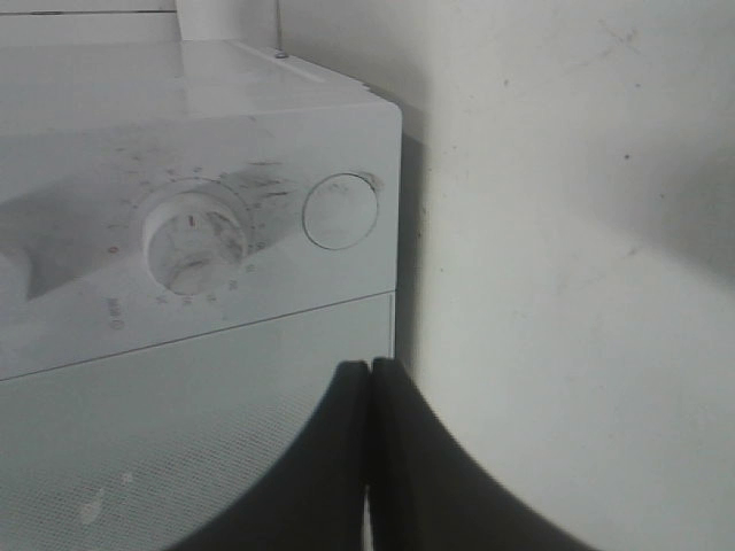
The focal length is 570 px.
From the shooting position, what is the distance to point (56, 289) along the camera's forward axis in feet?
0.702

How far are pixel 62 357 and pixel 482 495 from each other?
0.669 feet

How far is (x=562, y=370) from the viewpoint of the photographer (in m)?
0.201

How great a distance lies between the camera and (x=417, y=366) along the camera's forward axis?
1.024 ft

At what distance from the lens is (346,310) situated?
10.73 inches

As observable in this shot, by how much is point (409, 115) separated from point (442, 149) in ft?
0.108

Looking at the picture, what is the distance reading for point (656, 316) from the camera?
0.161m

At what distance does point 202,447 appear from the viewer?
27.0 centimetres

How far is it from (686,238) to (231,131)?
0.513ft

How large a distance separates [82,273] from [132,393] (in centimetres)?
5.9

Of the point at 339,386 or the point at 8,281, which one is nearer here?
the point at 339,386

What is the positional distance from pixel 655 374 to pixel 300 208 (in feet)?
0.474

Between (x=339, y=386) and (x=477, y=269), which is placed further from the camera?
(x=477, y=269)

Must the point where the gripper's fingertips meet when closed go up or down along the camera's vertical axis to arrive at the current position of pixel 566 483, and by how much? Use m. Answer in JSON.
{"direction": "down", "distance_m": 0.052}

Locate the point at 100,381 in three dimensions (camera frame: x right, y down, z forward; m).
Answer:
(-0.109, 0.052, 0.236)

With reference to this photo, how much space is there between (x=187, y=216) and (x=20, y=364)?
8.8cm

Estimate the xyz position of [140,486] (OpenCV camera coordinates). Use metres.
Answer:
(-0.103, 0.106, 0.264)

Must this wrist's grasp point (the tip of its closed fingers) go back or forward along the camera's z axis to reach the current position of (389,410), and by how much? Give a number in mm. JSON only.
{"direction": "back", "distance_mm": 27}

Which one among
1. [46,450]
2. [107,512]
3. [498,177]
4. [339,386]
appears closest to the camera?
[339,386]

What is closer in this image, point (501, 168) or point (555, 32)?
point (555, 32)

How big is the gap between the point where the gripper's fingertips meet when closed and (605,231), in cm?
9.6

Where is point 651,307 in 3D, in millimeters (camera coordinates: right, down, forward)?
(79, 15, 162)

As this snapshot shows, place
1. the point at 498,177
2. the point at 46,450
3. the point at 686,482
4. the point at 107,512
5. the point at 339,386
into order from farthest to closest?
the point at 107,512
the point at 46,450
the point at 498,177
the point at 686,482
the point at 339,386

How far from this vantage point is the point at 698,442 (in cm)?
15.5

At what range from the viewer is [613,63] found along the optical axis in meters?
0.160

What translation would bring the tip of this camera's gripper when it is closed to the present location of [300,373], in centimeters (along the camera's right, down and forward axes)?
(-3.3, 2.7, 15.6)

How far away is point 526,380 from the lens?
0.221 metres
